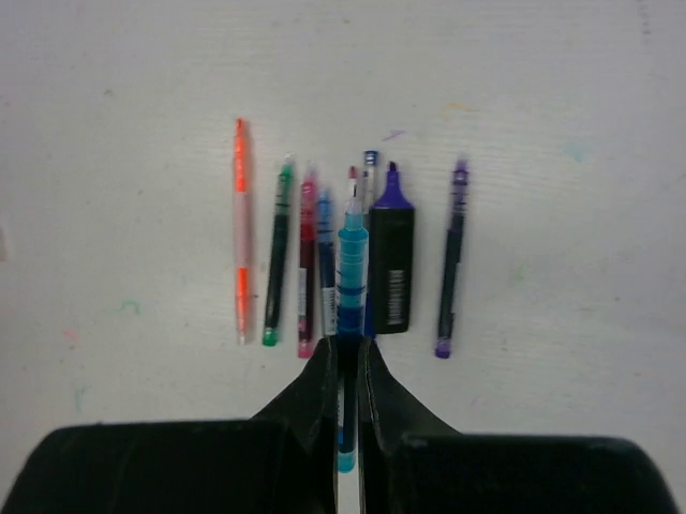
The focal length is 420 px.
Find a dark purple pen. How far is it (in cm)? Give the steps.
Location: (461, 177)
Opposite edges: (442, 358), (462, 160)
Size in the image = sqrt((462 - 442)^2 + (358 - 160)^2) = 199 px
True size ≈ 11.7 cm
Depth = focal length * true size / size in the image = 420 * 11.7 / 199 = 24.7 cm
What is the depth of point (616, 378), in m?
0.24
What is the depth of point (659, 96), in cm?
21.6
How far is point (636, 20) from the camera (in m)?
0.21
